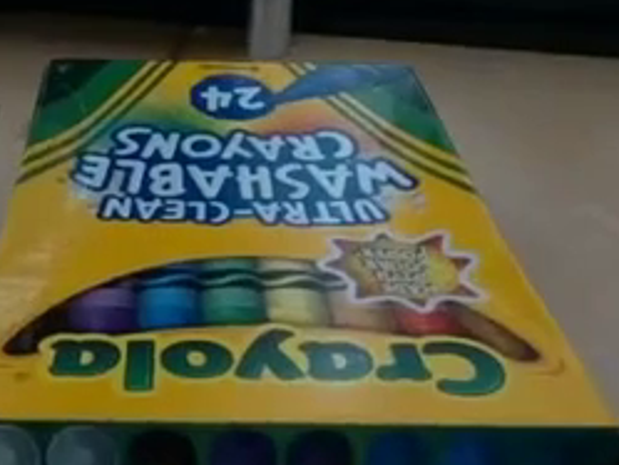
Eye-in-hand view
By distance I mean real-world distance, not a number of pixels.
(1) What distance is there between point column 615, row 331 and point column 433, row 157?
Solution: 45 millimetres
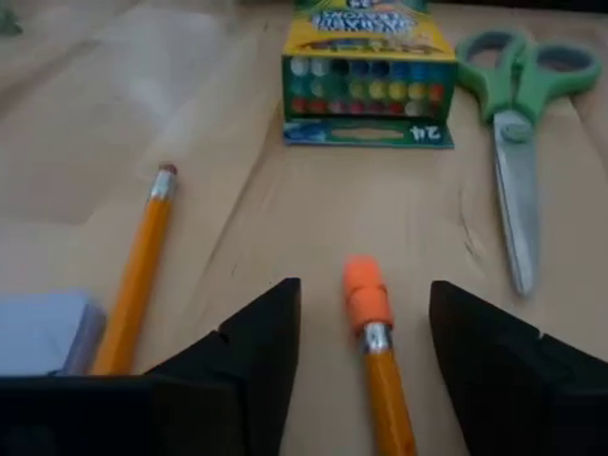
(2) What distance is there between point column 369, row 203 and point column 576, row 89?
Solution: 140 millimetres
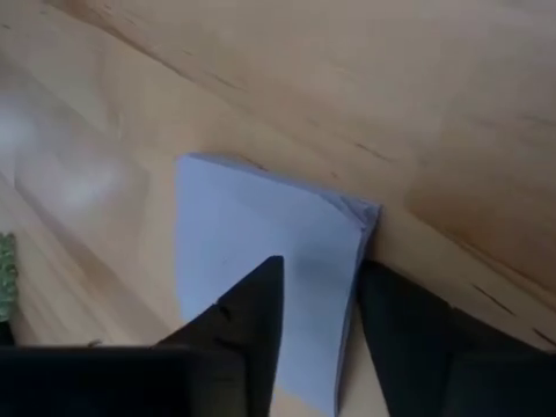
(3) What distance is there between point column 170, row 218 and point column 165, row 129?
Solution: 38 millimetres
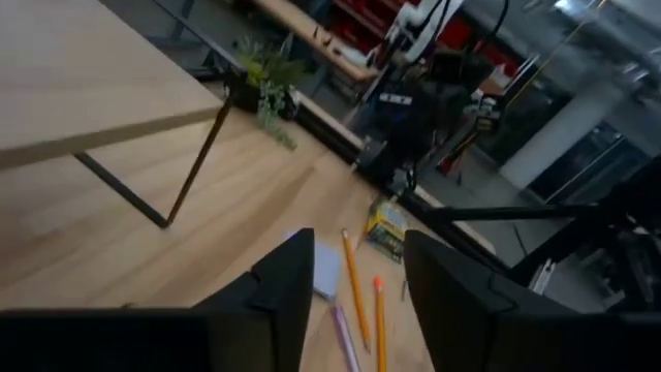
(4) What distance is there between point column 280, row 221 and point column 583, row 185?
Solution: 4978 millimetres
